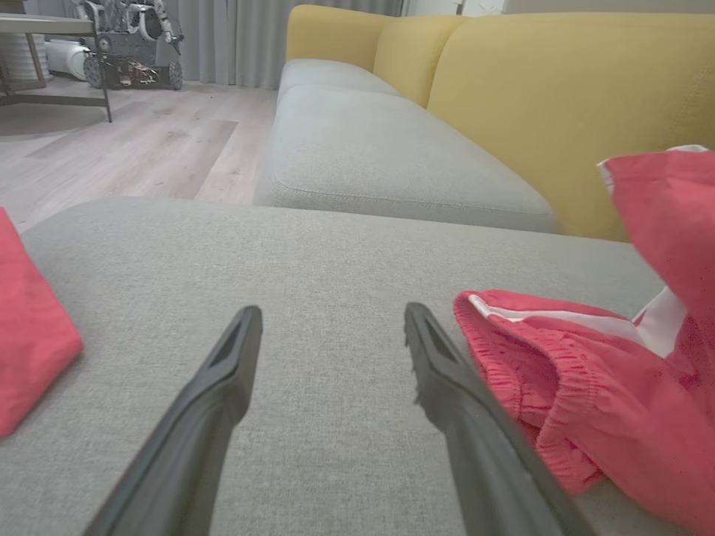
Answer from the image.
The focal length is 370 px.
Between the pale wood floor at (x=77, y=148) and the yellow backrest at (x=561, y=82), the greater distance from the camera belongs to the pale wood floor.
Between the spot at (x=103, y=479) and the spot at (x=18, y=196), the one that comes first in depth is the spot at (x=103, y=479).
Along the camera's viewing axis, the spot at (x=387, y=517) is 16.7 centimeters out.
